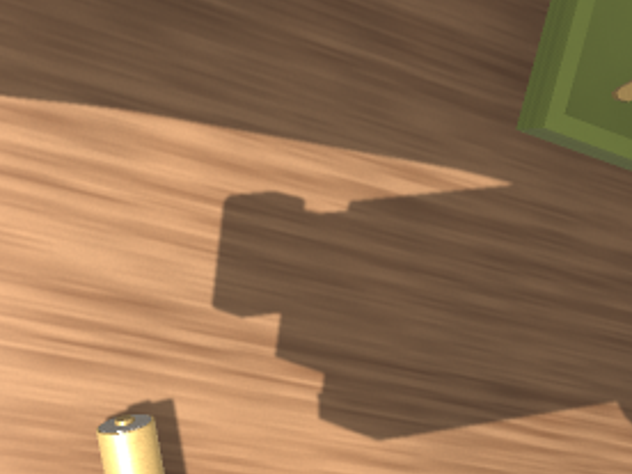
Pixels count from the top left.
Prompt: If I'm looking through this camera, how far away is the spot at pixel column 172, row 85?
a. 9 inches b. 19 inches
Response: a. 9 inches

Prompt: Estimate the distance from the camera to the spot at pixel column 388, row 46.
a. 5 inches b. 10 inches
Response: b. 10 inches

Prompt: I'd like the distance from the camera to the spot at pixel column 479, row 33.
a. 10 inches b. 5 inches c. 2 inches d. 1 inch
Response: a. 10 inches

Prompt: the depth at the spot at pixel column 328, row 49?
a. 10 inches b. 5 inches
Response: a. 10 inches

